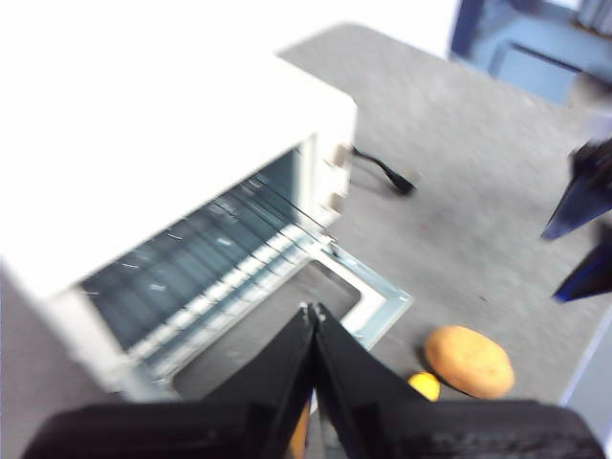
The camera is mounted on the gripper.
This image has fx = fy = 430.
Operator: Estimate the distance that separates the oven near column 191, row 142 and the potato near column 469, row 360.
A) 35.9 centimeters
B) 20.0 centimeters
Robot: A)
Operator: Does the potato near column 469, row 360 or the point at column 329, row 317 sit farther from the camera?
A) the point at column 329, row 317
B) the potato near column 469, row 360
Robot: B)
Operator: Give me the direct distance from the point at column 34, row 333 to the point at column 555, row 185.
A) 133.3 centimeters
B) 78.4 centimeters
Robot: B)
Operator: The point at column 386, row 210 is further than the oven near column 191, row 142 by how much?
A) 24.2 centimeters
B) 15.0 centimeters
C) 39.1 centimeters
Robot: A)
